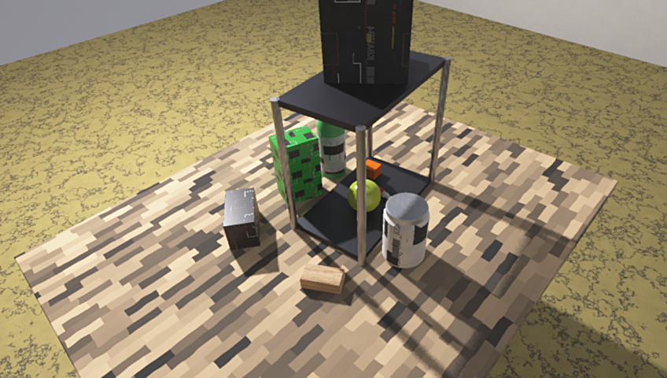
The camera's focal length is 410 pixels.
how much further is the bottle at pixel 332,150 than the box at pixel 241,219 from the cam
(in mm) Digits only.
149
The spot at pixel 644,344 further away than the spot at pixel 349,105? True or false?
true
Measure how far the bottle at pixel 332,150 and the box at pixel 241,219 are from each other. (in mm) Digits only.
287
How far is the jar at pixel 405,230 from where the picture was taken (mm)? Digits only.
751
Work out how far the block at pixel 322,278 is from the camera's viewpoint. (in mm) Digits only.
785
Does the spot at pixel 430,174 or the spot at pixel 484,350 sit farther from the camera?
spot at pixel 430,174
